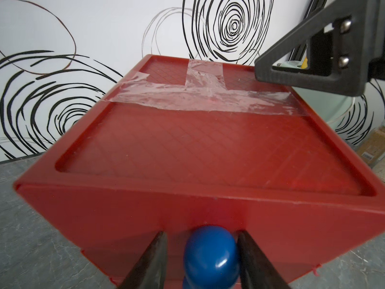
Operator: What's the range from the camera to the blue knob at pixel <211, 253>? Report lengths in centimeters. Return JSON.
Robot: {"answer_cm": 7.3}
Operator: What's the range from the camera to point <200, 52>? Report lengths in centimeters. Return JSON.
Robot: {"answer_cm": 48.7}
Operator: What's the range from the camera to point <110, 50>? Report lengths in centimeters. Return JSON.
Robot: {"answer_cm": 38.7}
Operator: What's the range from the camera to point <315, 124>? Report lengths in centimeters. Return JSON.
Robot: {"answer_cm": 12.5}
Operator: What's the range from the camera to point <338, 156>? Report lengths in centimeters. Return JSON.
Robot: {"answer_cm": 10.2}
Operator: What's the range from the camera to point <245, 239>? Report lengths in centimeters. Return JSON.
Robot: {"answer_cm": 8.2}
